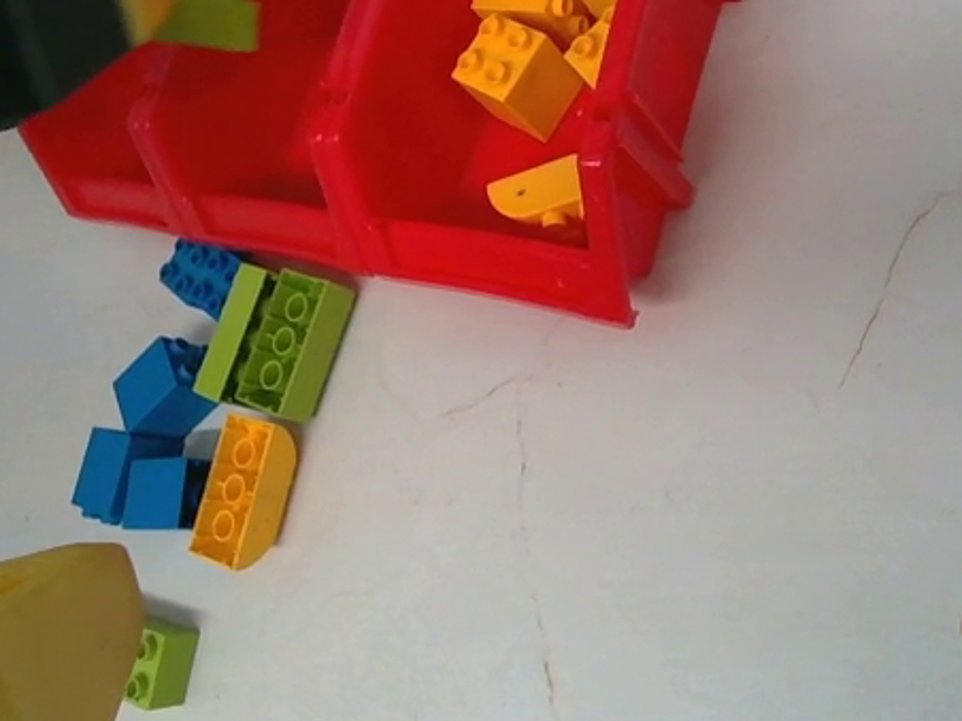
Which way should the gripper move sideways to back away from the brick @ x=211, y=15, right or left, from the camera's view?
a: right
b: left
a
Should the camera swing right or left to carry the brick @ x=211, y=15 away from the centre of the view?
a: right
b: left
a
